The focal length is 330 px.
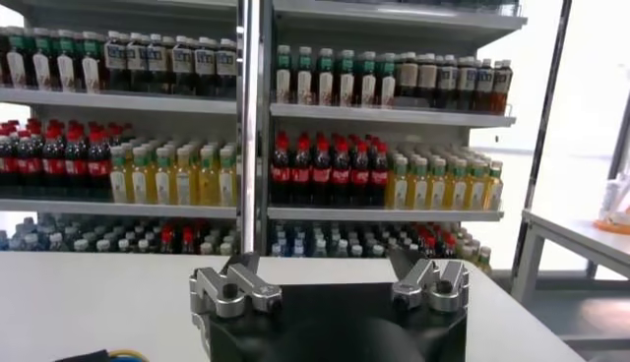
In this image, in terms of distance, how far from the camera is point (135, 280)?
52.6cm

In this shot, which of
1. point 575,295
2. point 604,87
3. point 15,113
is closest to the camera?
point 15,113

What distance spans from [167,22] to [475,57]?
53.30 inches

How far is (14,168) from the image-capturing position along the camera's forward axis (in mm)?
1087

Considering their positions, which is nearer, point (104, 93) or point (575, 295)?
point (104, 93)

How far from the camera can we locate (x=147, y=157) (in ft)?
3.739

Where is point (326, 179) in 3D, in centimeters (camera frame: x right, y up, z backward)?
(2.7, 1.9, -117.9)

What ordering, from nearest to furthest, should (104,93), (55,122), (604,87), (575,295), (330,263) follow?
(330,263) < (104,93) < (55,122) < (604,87) < (575,295)

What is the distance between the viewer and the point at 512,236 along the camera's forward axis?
6.229 feet

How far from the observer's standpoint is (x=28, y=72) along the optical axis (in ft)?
3.482

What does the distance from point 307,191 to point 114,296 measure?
30.34 inches

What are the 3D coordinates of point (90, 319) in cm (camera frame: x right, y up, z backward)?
(-30.5, -17.9, -43.2)

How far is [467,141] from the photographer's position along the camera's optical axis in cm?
153.8

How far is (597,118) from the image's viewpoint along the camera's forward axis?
1887 millimetres

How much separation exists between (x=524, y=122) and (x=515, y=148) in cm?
14.2

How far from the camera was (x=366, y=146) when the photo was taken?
1.200 meters

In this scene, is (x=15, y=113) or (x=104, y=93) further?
(x=15, y=113)

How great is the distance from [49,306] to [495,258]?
2.052 m

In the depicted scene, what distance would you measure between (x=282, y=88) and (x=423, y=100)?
1.677ft

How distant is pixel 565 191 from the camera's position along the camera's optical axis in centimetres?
200.3

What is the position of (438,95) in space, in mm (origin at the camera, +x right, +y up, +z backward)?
(438, 325, -1189)

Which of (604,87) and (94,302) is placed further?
(604,87)

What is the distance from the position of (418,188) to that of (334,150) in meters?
0.343
